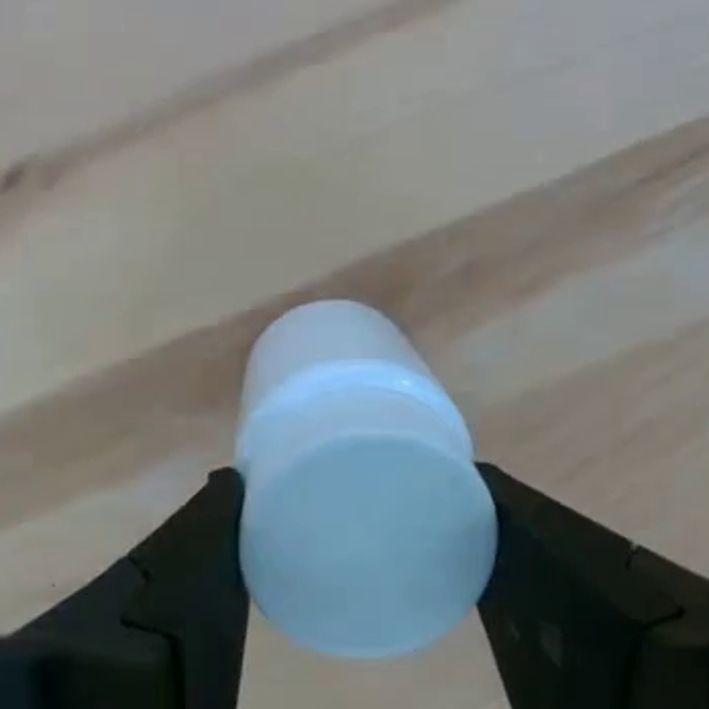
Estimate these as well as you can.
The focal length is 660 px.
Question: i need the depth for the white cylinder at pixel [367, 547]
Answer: 3.4 inches

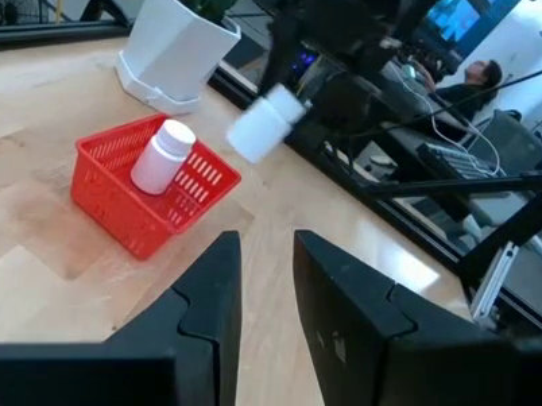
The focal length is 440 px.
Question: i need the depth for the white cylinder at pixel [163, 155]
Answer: 16.4 inches

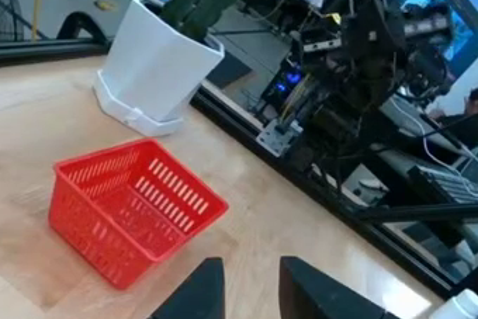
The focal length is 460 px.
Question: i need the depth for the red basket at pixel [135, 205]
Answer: 18.6 inches

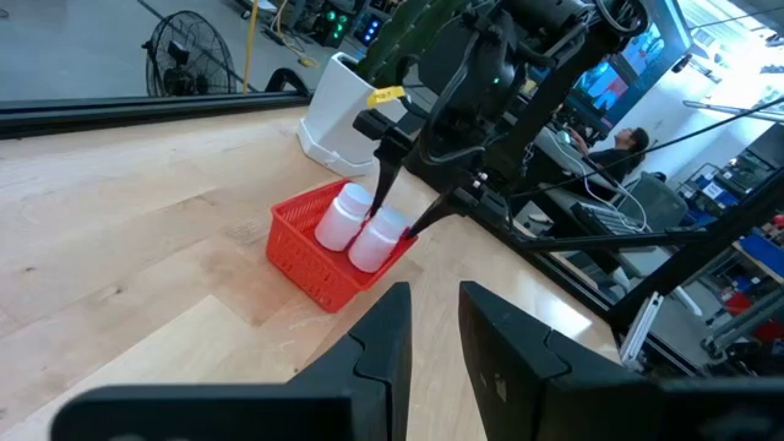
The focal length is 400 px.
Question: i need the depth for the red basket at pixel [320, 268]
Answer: 13.8 inches

